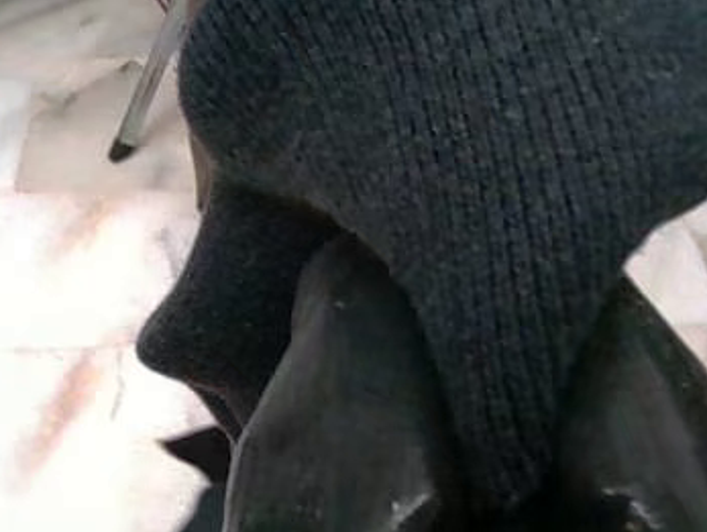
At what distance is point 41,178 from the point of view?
1104 mm

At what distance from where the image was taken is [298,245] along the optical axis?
9.3cm

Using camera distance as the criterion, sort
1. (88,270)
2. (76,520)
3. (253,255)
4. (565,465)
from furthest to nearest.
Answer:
(88,270) > (76,520) > (253,255) > (565,465)

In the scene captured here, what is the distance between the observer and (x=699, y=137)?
63 mm

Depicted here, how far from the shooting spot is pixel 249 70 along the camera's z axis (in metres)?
0.07

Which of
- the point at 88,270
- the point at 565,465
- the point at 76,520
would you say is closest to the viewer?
the point at 565,465

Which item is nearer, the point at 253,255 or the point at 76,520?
the point at 253,255

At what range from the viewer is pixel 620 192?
0.06 meters

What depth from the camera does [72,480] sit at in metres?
0.84

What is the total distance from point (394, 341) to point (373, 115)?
0.059 feet

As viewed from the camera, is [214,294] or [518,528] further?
[214,294]

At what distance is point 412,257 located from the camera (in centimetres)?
6.3

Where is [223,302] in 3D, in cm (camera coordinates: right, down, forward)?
(-1.7, 0.5, 10.7)

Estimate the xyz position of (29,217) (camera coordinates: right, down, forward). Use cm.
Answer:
(-41.5, -6.2, 105.9)

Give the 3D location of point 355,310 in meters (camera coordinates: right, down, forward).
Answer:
(0.000, 0.004, 0.065)

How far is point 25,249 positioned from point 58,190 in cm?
10.5

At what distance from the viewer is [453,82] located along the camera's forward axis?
6.2 cm

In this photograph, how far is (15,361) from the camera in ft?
3.03

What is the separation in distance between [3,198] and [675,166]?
1128 millimetres

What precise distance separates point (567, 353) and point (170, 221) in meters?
1.04

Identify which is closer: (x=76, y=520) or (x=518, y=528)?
(x=518, y=528)

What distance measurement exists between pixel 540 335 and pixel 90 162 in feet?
3.74
